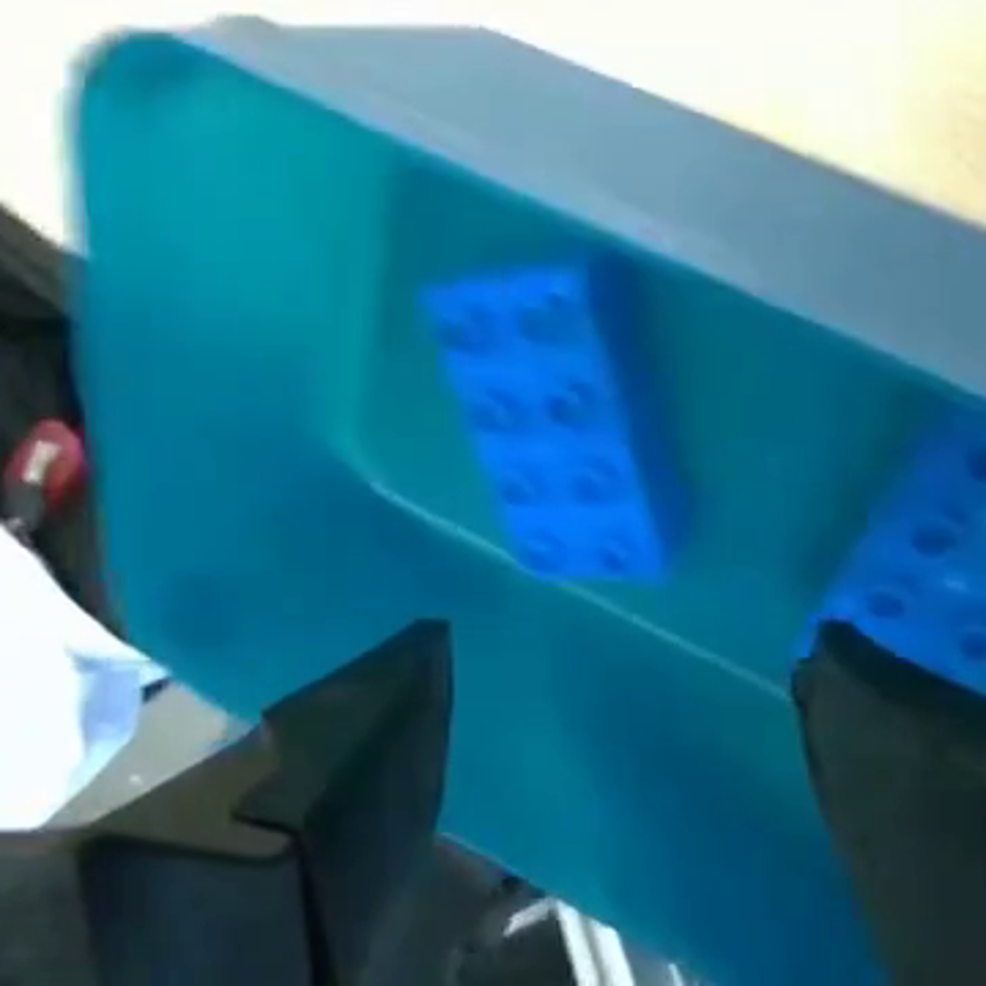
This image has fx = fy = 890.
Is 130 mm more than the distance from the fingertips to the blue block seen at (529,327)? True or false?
true

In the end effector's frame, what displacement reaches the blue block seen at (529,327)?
left by 13 mm, up by 29 mm, forward by 61 mm

